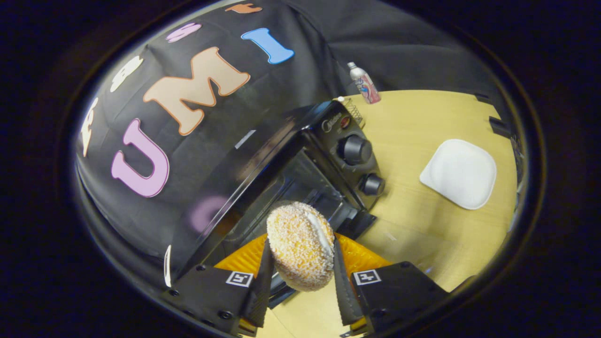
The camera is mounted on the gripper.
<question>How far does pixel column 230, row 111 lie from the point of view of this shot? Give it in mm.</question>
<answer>about 486 mm</answer>
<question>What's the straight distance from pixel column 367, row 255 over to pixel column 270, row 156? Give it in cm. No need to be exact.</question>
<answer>about 11 cm</answer>
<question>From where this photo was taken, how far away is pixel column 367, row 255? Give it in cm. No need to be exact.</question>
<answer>about 9 cm</answer>
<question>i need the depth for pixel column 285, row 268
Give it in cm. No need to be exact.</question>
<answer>about 9 cm</answer>
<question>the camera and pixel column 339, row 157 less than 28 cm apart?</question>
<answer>yep</answer>
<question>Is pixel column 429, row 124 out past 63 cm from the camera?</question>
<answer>nope</answer>
